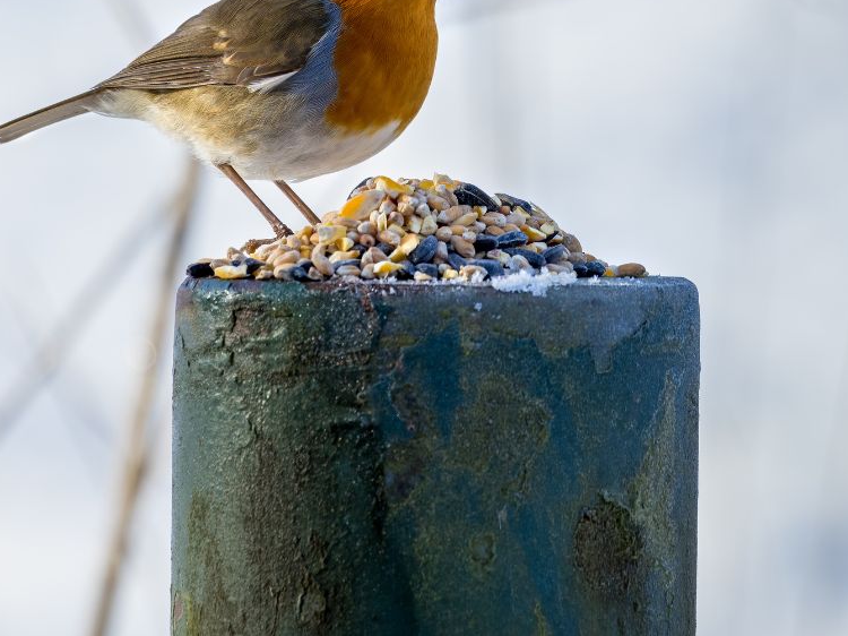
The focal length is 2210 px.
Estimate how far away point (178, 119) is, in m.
0.647
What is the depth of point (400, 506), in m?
0.438
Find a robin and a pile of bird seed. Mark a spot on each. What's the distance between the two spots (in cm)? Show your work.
Robin: pixel (293, 60), depth ≈ 61.1 cm
Pile of bird seed: pixel (423, 240), depth ≈ 46.7 cm
Offset across the image ≈ 5.1 cm
Depth offset = 61.1 - 46.7 = 14.4 cm
Straight-line distance = sqrt(offset across the image^2 + depth offset^2) = sqrt(5.1^2 + 14.4^2) = 15.3 cm
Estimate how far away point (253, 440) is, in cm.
45.2
